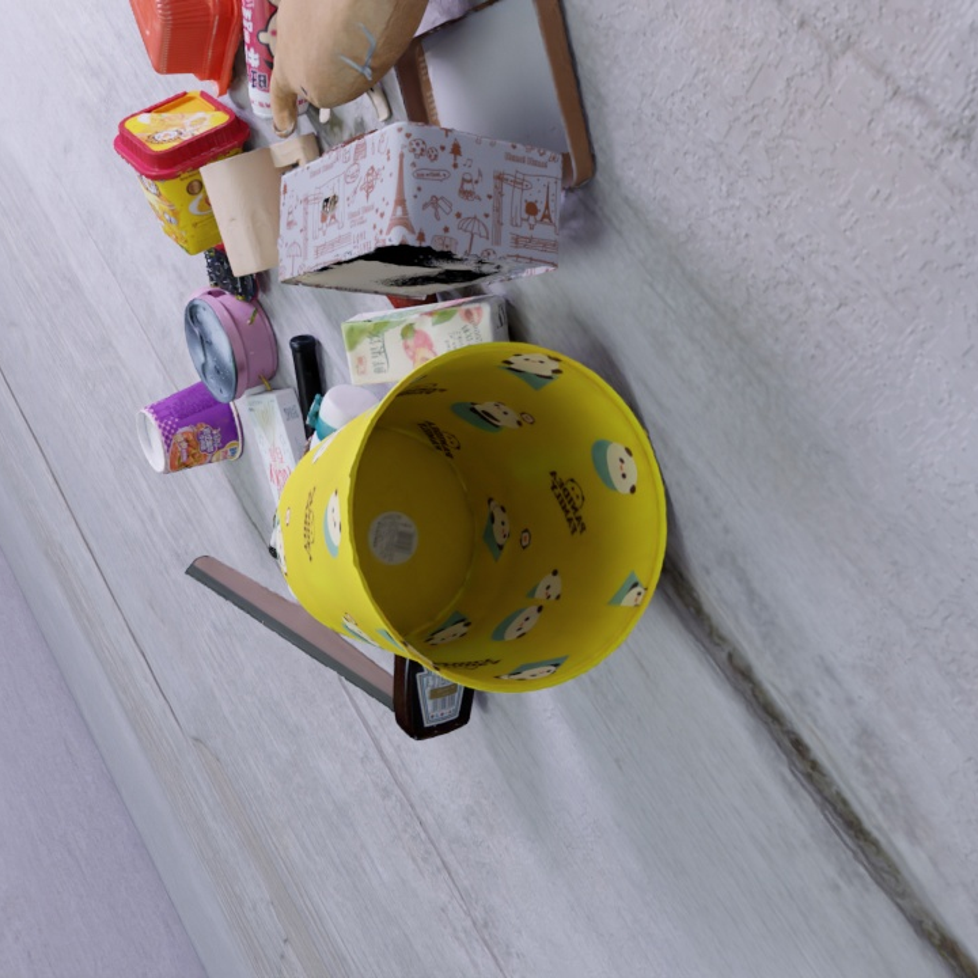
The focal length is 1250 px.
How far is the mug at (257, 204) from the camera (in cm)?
113.8
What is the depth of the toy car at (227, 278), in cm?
130.6
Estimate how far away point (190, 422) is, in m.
1.450
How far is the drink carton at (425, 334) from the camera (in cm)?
95.4
